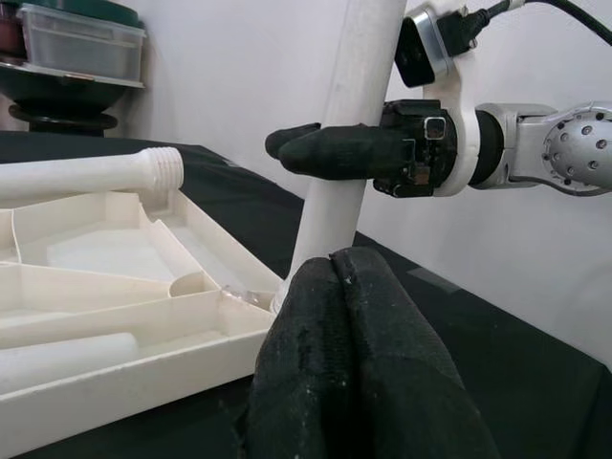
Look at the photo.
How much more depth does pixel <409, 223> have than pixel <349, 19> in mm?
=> 307mm.
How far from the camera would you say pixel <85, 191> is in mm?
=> 394mm.
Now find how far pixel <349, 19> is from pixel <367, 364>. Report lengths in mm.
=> 206mm.
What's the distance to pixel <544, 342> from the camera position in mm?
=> 383mm.
